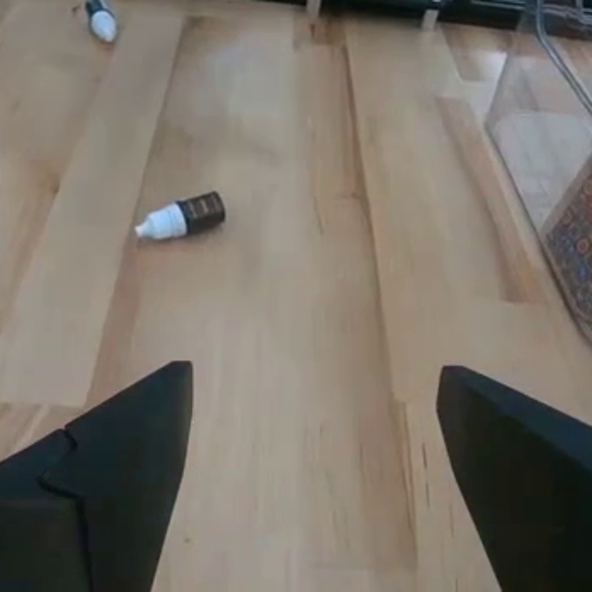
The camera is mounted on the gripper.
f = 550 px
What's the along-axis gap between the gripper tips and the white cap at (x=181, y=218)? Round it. The white cap at (x=181, y=218): 20 centimeters.
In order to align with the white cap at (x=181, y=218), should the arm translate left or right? Going by the photo, left.
